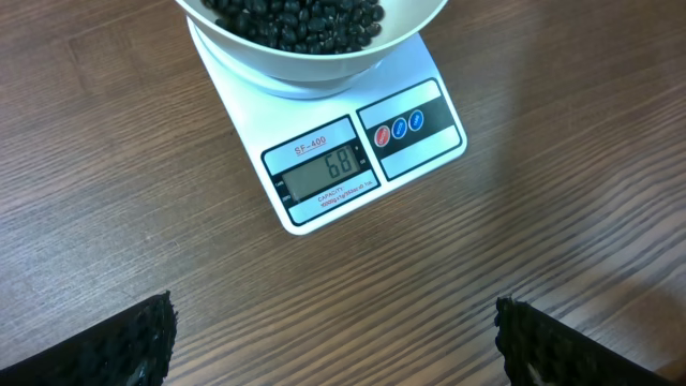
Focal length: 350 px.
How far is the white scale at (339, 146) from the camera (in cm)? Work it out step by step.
Actual size ≈ 14.9 cm
Edges: (238, 132), (422, 43)
Size in pixels = √((422 − 238)² + (132 − 43)²) = 204 px
Depth = focal length × actual size ÷ size in pixels = 350 × 14.9 ÷ 204 = 25.6 cm
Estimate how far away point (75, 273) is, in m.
0.223
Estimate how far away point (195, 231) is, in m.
0.239
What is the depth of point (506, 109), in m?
0.292
